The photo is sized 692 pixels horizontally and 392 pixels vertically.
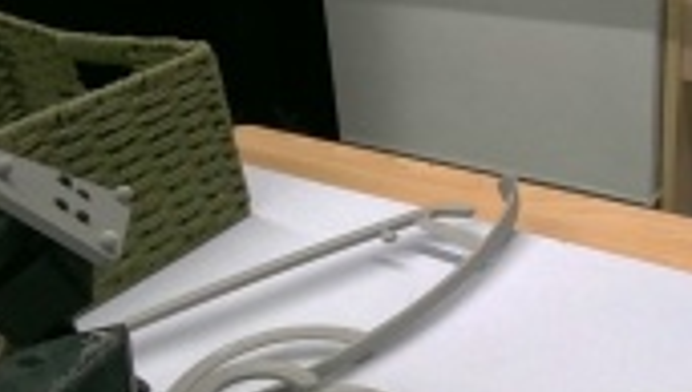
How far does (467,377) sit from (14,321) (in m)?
0.212

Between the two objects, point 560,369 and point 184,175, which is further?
point 184,175

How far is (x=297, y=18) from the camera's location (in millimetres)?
1670

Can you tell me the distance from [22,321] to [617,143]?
4.720 ft

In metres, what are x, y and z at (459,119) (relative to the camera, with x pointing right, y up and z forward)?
(0.231, 0.152, 1.783)

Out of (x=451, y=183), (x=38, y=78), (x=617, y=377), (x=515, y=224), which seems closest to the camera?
(x=617, y=377)

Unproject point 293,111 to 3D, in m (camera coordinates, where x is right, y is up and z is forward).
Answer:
(-0.094, 0.159, 1.747)

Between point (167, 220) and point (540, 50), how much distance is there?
1176 mm

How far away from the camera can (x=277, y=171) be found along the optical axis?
68.5cm

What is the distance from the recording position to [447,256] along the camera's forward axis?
532 mm

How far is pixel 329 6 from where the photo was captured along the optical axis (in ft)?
6.081

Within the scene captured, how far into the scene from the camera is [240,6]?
1.592 m

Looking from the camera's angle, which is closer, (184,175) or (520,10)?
(184,175)

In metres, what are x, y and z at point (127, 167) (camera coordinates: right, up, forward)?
(-0.127, 0.015, 0.546)

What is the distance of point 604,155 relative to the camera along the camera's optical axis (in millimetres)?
1626

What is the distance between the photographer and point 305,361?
46.3 cm

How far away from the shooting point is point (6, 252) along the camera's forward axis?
29.1 cm

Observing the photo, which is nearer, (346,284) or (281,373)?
(281,373)

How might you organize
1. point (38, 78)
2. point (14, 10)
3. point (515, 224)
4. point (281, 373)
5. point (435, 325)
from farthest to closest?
point (14, 10)
point (38, 78)
point (515, 224)
point (435, 325)
point (281, 373)

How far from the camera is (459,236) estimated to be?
0.536 meters

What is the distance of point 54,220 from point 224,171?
12.15 inches

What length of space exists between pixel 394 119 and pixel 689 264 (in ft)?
4.581

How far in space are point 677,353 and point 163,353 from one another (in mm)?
272
